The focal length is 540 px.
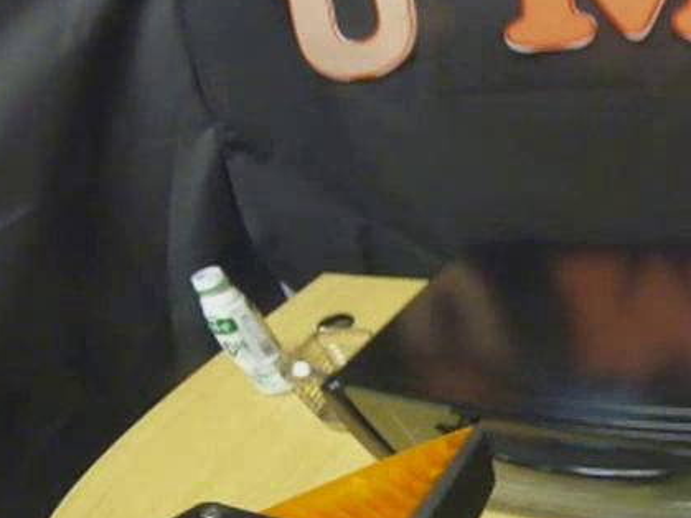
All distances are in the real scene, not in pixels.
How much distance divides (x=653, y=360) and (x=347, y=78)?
730mm

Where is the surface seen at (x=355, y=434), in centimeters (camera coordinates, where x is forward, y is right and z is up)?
(37.9, -0.3, -14.2)

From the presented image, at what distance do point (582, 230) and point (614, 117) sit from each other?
20.1 centimetres

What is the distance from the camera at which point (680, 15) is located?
45.7cm

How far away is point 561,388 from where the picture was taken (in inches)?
11.47

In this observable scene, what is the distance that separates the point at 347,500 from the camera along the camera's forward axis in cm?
11.5

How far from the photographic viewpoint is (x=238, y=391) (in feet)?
2.693

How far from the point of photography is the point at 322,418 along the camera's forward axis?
658 mm

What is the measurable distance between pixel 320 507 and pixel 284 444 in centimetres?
59.0

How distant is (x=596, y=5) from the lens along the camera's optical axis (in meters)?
0.520

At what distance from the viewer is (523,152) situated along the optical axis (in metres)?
0.704

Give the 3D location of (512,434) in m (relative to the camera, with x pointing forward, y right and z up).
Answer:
(0.294, 0.090, -0.119)

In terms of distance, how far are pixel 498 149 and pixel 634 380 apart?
1.738 ft

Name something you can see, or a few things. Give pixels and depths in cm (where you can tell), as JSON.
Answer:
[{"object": "clear glass", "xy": [320, 363]}, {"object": "white bottle", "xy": [239, 327], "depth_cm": 72.8}, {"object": "black toaster oven", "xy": [647, 339], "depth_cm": 30.2}]

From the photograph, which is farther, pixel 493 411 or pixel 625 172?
pixel 625 172

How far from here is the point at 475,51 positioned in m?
0.668

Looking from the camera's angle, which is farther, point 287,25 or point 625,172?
point 287,25

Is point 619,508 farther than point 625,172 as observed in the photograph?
No
